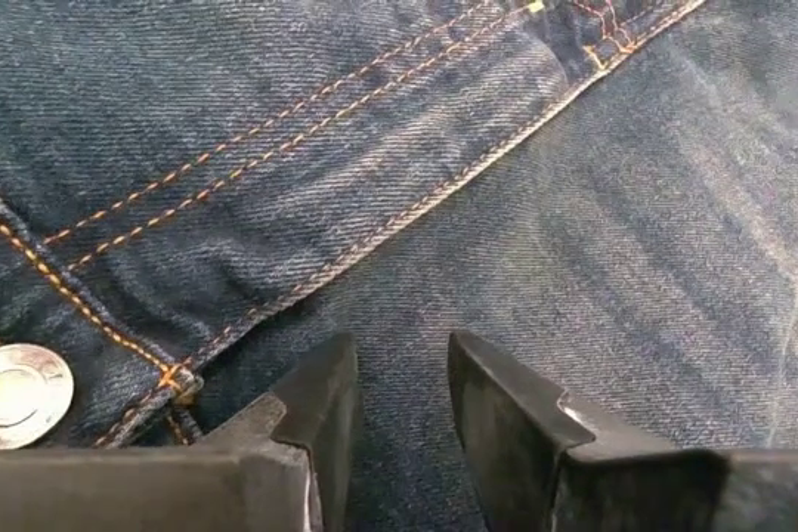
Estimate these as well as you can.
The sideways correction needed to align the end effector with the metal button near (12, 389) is 7.3 cm to the left.
